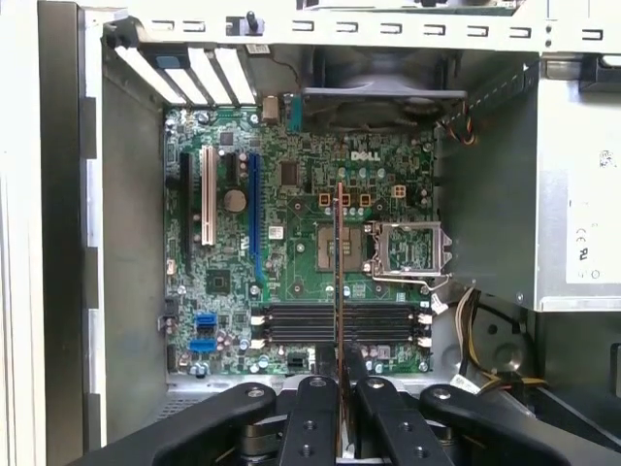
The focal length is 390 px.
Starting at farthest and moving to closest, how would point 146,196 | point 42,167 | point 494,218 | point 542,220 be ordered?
point 146,196 → point 494,218 → point 542,220 → point 42,167

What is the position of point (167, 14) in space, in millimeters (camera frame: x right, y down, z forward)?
(-71, -109, 186)

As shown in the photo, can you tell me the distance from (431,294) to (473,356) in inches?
2.79

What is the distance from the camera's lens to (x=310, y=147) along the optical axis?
0.35 metres

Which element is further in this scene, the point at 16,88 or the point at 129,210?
the point at 16,88

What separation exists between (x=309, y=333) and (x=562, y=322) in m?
0.22

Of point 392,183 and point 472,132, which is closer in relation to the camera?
point 472,132

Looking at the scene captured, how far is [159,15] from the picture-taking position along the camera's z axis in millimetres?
186

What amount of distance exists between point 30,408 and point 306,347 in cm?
26.7

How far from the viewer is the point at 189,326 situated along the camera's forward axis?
0.35 meters

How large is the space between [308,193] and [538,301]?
0.657 ft

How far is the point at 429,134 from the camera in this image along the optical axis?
0.35m

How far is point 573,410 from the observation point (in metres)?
0.29

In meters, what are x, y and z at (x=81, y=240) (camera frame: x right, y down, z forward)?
(-0.116, 0.002, 0.193)

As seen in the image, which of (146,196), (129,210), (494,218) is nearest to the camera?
(494,218)

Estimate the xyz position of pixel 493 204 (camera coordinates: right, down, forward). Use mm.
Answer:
(124, -22, 260)

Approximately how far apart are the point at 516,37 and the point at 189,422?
0.728 ft

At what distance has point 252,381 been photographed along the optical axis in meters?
0.36

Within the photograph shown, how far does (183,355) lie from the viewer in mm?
340

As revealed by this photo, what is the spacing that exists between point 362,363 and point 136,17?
19.3 centimetres

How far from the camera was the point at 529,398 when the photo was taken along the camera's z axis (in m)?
0.30

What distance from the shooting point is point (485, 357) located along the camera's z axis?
1.210ft

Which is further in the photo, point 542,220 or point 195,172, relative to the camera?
point 195,172
